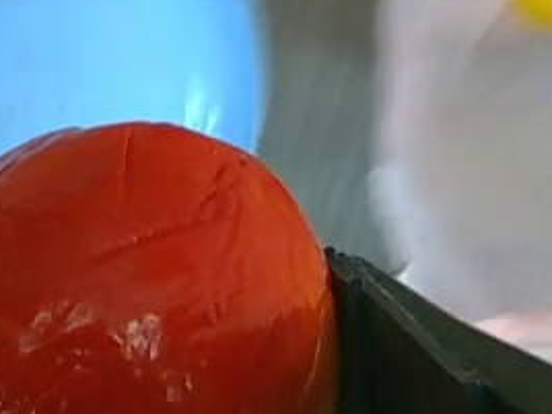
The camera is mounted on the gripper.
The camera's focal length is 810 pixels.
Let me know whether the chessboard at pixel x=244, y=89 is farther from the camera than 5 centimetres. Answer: Can't see any chessboard.
Check whether the camera can see a red fruit. Answer: Yes.
What depth would a depth sensor at the camera report for the spot at x=309, y=54? A rough figure will do. Don't use digits. Answer: Thirty-nine centimetres.
Please tell me the depth of the spot at x=285, y=351 as seen from the camera. A rough figure will do. Don't use digits. Answer: Eleven centimetres.
